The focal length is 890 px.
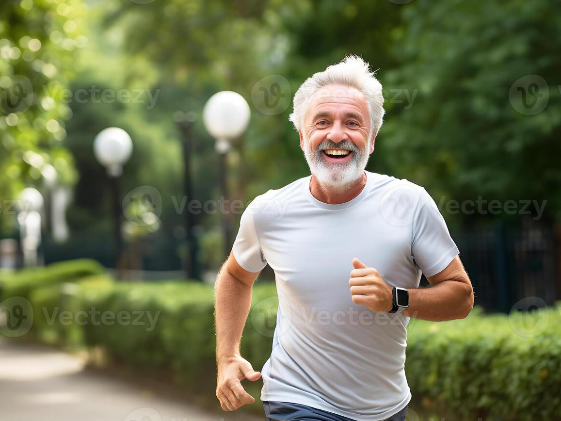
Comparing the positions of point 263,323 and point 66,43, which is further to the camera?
point 66,43

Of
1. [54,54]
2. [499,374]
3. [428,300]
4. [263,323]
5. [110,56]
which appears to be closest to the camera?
[428,300]

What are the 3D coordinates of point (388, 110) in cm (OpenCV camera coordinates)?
(228, -211, 1883)

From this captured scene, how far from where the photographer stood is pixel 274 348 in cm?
355

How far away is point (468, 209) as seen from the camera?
1721 cm

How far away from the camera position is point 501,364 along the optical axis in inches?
246

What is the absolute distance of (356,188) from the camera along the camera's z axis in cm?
346

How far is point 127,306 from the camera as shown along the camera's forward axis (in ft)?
43.2

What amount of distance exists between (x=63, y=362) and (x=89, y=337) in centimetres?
123

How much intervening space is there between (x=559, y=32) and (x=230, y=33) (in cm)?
1446

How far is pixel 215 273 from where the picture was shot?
41.8 meters

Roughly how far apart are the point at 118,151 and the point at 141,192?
29.3 meters

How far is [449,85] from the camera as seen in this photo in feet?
48.5

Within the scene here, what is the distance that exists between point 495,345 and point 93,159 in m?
39.4

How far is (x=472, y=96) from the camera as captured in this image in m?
14.2

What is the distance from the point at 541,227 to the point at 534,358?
8768 millimetres

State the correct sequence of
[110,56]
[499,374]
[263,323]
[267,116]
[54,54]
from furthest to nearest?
1. [110,56]
2. [267,116]
3. [54,54]
4. [263,323]
5. [499,374]

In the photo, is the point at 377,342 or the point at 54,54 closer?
the point at 377,342

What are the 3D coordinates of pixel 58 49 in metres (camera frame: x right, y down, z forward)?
(-3.54, -2.58, 14.40)

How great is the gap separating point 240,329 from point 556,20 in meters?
10.7

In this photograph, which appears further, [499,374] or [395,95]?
[395,95]

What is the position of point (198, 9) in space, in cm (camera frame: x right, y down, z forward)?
(-229, -560, 2502)

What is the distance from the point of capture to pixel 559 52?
44.0ft
